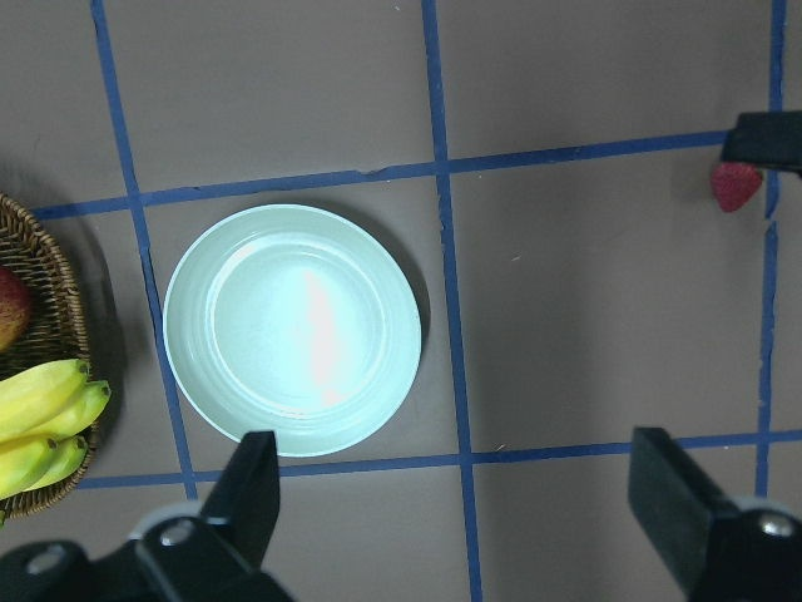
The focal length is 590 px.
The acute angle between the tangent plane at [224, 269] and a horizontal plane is 18 degrees.
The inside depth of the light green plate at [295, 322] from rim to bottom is 0.018m.
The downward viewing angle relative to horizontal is 77 degrees.
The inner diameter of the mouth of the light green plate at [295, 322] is 0.185m.
